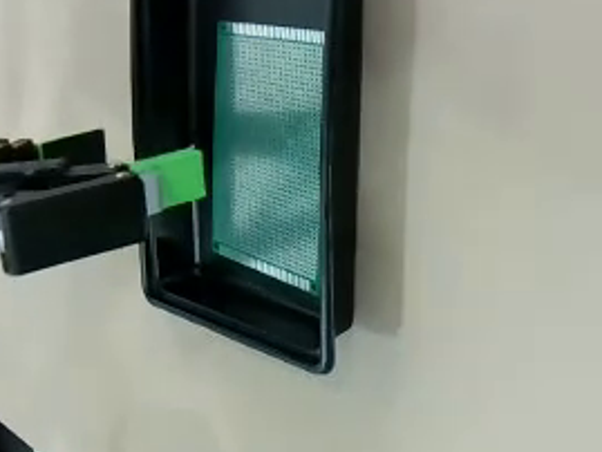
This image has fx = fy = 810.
Q1. How far is the spot at (426, 66) to the spot at (280, 401)?
Options: 0.192 m | 0.516 m | 0.315 m | 0.846 m
A1. 0.192 m

Q2. What is the Euclidean distance between the spot at (108, 182) and the spot at (437, 204)?
Options: 0.081 m | 0.130 m | 0.051 m
A2. 0.130 m

Q3. Camera-to-spot at (280, 401) range?
Options: 0.405 m | 0.744 m | 1.366 m
A3. 0.405 m

Q4. How far would I have to move to get from the spot at (535, 356) to the spot at (571, 253) in a straight line?
Options: 0.044 m | 0.063 m
A4. 0.044 m

Q5. how far away is the spot at (426, 66) from the camera in this shot
Options: 0.304 m | 0.638 m
A5. 0.304 m

Q6. distance camera the spot at (571, 253)
Options: 0.405 m | 0.272 m
A6. 0.272 m

